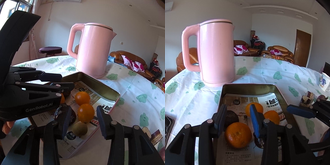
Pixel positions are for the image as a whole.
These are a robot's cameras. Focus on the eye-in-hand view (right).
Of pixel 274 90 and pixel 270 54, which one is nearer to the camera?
pixel 274 90

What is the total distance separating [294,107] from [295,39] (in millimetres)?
4456

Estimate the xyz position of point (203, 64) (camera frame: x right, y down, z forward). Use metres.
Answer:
(-0.141, -0.061, 0.221)

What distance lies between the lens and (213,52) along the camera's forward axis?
20.9cm

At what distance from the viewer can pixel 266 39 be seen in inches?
148.68

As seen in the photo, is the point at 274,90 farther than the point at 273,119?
Yes

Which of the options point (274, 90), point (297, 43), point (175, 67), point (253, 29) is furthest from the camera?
point (253, 29)

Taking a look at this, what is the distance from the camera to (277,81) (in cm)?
33.1

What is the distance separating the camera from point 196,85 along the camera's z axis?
24.3 centimetres

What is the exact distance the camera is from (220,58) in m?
0.227

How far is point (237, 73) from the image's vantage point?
357 millimetres

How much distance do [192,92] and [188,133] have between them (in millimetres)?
214

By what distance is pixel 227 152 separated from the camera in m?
0.092

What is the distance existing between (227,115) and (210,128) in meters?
0.077

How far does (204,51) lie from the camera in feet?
0.654

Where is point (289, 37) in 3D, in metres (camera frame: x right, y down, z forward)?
(2.265, -2.345, 3.137)

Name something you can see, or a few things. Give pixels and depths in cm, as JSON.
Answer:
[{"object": "dark brown round fruit", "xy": [232, 116], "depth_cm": 14.0}]

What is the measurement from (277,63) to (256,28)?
4.522 metres
